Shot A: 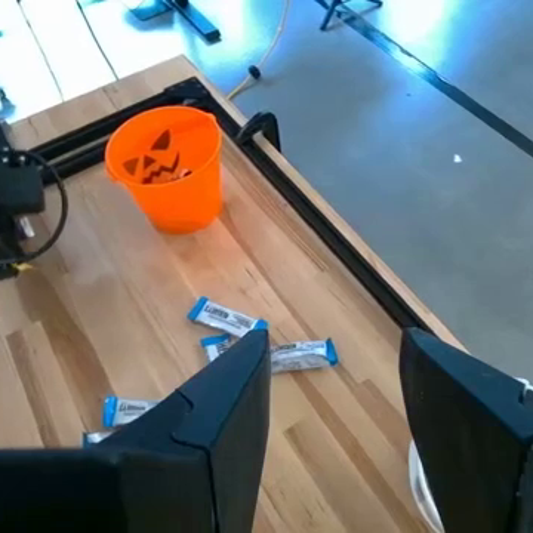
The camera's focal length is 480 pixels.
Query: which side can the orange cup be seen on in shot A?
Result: Left
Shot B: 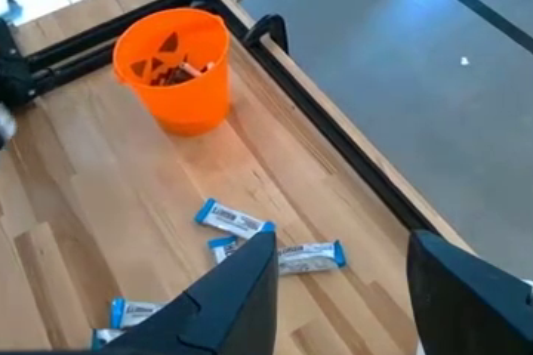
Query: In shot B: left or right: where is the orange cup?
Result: Left
